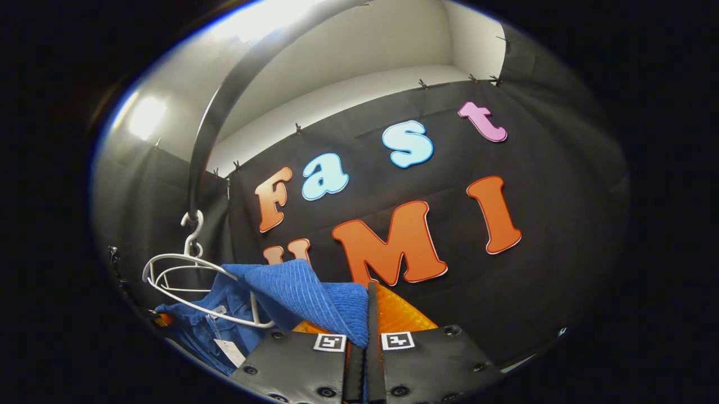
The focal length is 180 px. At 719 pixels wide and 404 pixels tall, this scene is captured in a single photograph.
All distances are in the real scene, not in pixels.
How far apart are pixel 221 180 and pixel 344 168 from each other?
0.943m

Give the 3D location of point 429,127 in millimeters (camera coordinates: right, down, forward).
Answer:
(294, -385, 666)

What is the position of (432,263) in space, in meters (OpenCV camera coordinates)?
(0.244, 0.221, 0.550)

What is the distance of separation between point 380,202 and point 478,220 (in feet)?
1.215

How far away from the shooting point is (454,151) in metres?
0.599

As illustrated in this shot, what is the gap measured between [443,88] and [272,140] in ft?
4.988

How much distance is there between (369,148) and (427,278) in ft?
2.091

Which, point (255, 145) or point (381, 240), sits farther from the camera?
point (255, 145)

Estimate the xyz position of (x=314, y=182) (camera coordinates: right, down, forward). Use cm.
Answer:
(-22.1, -13.0, 82.3)

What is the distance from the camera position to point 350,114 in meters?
0.872

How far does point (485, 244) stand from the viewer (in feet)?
1.607

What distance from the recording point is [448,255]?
1.756 ft

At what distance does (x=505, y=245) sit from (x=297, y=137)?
1.204 metres

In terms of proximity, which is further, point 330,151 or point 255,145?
point 255,145

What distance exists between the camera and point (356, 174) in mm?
747

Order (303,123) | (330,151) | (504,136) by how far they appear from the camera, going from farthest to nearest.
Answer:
1. (303,123)
2. (330,151)
3. (504,136)

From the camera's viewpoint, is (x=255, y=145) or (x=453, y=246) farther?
(x=255, y=145)

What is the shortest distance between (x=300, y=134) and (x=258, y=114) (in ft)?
4.909

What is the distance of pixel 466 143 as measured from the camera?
0.587 meters

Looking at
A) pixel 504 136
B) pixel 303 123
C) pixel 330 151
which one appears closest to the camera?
pixel 504 136

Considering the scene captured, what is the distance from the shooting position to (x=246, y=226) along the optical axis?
3.038 ft

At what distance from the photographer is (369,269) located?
0.628 meters

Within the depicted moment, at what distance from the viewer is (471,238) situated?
20.29 inches
